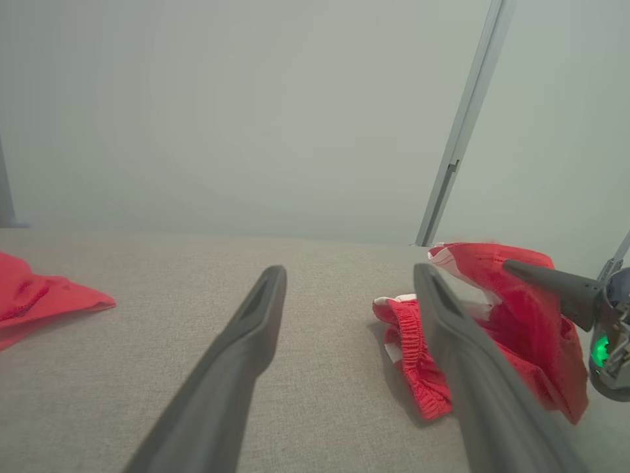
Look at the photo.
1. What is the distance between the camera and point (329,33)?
roughly 66.8 centimetres
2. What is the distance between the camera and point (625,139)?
roughly 92.7 centimetres
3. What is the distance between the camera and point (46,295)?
roughly 28.0 centimetres
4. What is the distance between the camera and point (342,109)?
roughly 73.8 centimetres
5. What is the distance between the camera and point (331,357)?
roughly 28.2 centimetres
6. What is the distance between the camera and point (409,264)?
roughly 49.0 centimetres
